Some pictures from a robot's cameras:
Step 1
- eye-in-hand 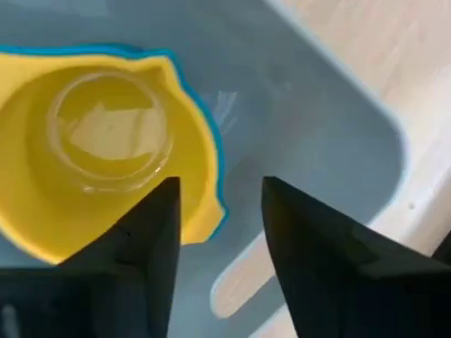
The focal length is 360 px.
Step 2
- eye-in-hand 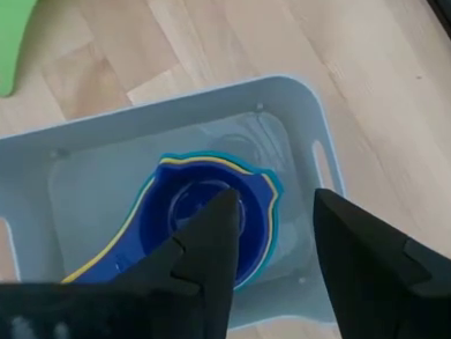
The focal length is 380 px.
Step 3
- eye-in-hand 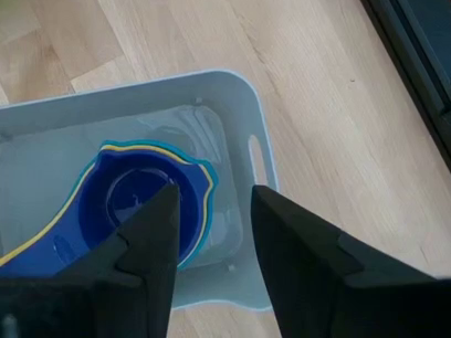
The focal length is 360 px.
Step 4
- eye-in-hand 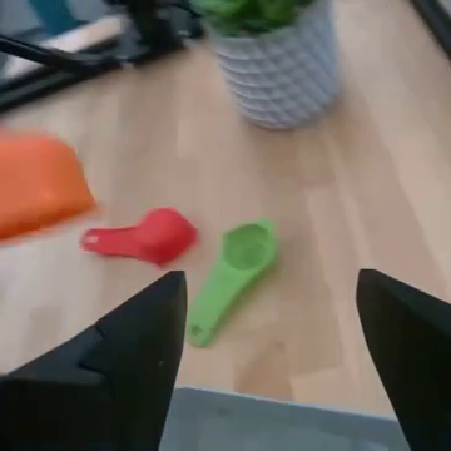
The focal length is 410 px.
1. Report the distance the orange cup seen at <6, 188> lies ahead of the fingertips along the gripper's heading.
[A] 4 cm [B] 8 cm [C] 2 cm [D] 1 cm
B
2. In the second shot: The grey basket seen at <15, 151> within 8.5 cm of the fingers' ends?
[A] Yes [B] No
B
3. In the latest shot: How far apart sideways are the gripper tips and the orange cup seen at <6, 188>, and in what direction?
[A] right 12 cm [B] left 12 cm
B
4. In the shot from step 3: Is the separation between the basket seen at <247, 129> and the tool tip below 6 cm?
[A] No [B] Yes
A
